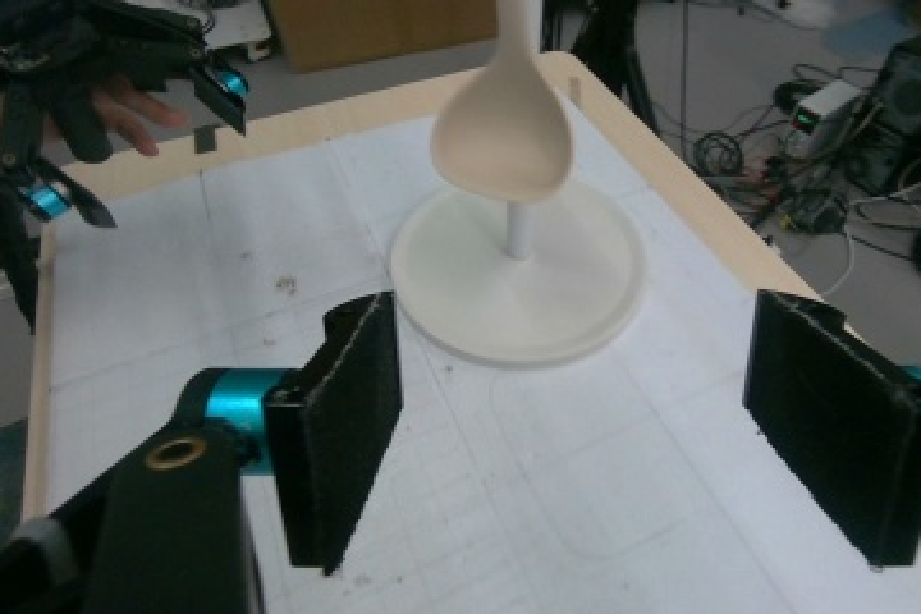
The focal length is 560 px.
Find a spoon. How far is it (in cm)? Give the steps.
Location: (500, 141)
Opposite edges: (456, 94), (571, 150)
Span in pixels = √((571 − 456)² + (150 − 94)²) = 128 px
Physical span ≈ 7.5 cm
Distance = focal length × physical span / span in pixels = 560 × 7.5 / 128 = 32.8 cm
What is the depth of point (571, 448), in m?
0.366
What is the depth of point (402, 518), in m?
0.336
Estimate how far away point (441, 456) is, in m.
0.360
